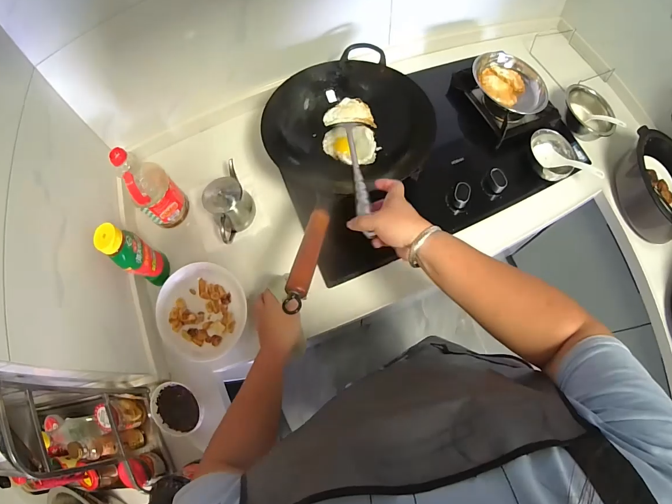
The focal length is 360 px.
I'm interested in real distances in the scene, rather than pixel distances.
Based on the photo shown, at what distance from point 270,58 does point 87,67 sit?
44.1 cm

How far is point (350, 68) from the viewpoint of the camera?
2.325 feet

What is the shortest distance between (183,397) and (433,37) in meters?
1.121

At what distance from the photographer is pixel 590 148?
30.56 inches

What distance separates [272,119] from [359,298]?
0.396 meters

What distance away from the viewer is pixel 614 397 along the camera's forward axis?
0.206 meters

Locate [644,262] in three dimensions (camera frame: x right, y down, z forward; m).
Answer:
(0.817, 0.047, 0.673)

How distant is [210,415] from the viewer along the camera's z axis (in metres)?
0.622

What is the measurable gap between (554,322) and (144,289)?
0.806m

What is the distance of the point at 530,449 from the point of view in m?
0.198

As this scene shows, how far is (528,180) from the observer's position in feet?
2.528

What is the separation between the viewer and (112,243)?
1.775ft

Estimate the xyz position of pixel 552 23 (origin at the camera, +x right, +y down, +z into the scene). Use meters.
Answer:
(0.812, -0.803, 0.914)

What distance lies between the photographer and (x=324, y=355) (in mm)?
1404

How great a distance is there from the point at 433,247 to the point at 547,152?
56.9 cm

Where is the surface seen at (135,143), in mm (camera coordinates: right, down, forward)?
(-534, -283, 809)

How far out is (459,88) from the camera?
826 mm
